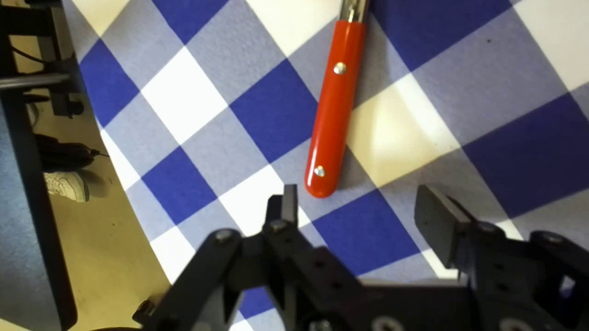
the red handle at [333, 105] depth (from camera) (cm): 15.9
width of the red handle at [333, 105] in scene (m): 0.016
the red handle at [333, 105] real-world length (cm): 8.5
